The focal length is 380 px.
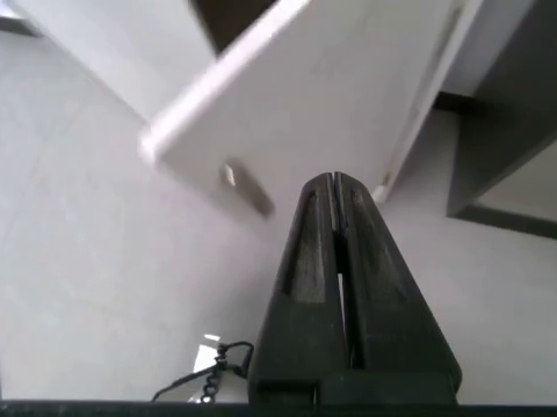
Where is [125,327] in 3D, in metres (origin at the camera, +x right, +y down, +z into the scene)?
(-0.418, 0.327, 1.068)

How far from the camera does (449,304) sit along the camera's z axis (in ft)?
3.057

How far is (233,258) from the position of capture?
41.13 inches

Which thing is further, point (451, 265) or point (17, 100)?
point (17, 100)

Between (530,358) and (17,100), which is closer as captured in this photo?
(530,358)

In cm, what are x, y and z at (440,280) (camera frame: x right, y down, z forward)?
(41.5, 18.6, 94.1)

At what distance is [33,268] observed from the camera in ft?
3.796

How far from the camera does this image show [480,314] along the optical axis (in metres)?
0.920

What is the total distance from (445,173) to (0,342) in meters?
1.335

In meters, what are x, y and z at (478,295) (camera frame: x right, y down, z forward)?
(0.510, 0.224, 0.925)

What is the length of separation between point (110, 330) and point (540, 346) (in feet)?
3.701

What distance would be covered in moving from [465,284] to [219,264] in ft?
2.136

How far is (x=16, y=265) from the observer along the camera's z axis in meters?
1.167

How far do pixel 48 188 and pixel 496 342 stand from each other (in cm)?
134.3

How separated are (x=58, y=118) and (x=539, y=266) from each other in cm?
147.1

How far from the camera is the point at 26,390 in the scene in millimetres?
1077

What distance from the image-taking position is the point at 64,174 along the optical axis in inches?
47.32

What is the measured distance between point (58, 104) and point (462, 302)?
1.349 m

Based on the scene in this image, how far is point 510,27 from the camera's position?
681 millimetres

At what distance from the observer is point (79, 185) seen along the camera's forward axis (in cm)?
118.1
